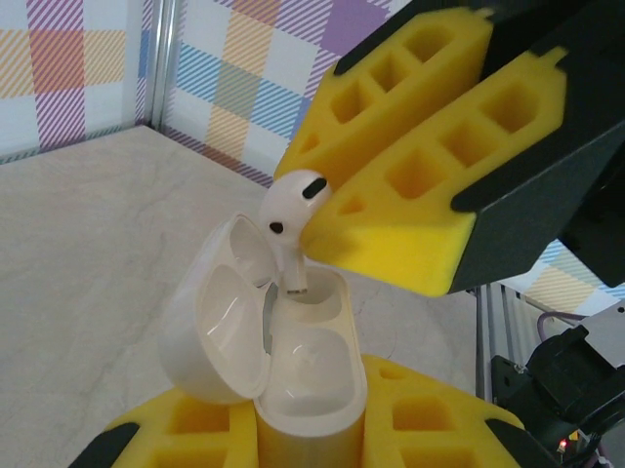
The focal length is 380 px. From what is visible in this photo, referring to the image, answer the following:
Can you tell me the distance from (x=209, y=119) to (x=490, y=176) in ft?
2.598

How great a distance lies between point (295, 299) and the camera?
95mm

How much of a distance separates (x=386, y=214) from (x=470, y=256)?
0.86 inches

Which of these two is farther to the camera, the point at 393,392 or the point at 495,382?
the point at 495,382

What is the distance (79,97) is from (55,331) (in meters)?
0.442

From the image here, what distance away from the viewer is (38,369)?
0.333 metres

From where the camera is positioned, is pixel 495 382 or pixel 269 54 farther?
pixel 269 54

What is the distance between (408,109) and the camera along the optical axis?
94 mm

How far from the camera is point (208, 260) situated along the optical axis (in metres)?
0.075

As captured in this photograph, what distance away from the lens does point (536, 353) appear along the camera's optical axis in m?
0.398

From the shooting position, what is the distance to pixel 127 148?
2.218 feet

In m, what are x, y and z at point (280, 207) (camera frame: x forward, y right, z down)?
(0.087, -0.006, -0.006)

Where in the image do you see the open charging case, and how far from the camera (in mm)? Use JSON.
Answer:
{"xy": [303, 380], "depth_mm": 71}

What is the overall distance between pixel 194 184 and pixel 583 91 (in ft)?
2.082

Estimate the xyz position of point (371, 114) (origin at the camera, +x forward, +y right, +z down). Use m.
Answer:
(0.093, 0.016, -0.029)

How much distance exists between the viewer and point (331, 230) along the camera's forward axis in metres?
0.084

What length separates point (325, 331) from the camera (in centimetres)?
8.3

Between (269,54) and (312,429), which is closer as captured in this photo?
(312,429)
